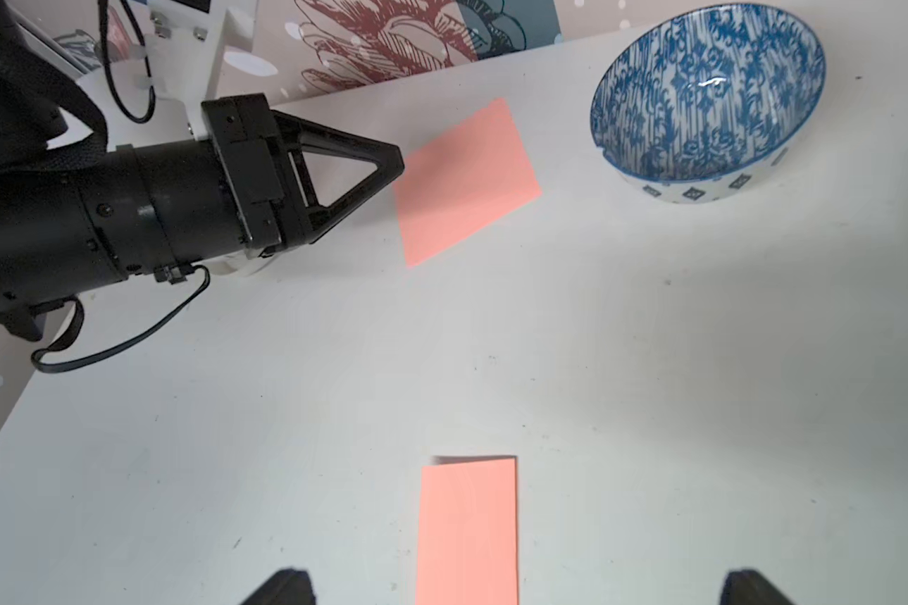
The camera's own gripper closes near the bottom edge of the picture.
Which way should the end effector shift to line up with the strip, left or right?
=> left
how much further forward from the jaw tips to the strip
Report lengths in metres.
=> 0.105 m
